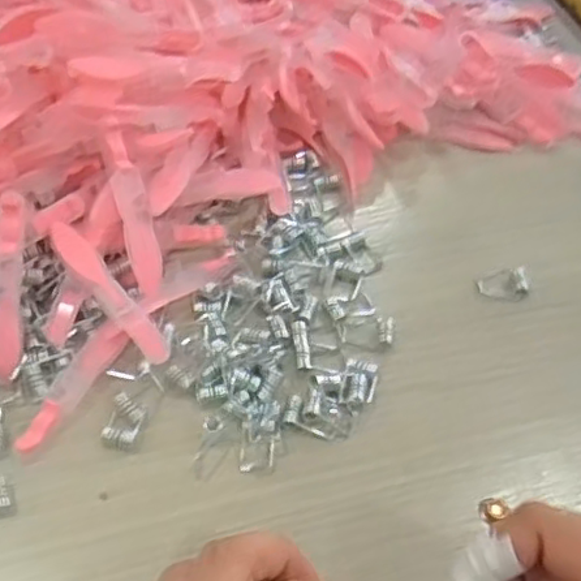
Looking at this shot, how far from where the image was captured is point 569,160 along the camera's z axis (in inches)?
17.33

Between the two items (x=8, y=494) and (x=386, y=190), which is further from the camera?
(x=386, y=190)

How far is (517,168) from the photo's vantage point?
43.8cm

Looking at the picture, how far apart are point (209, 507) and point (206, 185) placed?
15.8 cm

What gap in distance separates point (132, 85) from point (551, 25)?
307mm

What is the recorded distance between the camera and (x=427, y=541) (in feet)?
0.981

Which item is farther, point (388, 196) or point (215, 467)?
point (388, 196)

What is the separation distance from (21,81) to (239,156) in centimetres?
10.9

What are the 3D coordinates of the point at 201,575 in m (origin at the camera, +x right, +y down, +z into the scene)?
(-0.027, 0.085, 0.224)

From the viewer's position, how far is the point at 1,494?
28.5 centimetres

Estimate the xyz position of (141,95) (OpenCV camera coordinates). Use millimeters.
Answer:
(-70, -89, 367)

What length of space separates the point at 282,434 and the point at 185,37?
0.205 meters

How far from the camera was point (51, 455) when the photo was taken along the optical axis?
0.989ft

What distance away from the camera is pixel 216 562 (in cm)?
22.6

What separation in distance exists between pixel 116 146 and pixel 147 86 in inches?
1.55

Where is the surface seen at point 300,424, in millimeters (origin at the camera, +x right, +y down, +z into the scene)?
(4, 55, 319)

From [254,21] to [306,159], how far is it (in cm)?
7.2

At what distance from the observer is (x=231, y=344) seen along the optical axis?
1.110ft

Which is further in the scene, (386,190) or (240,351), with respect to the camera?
(386,190)

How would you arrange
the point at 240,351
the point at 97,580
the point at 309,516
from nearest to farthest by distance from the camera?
the point at 97,580, the point at 309,516, the point at 240,351

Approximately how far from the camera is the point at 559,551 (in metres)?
0.234

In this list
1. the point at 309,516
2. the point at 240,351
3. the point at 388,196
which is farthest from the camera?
the point at 388,196

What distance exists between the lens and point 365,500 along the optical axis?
0.307 metres
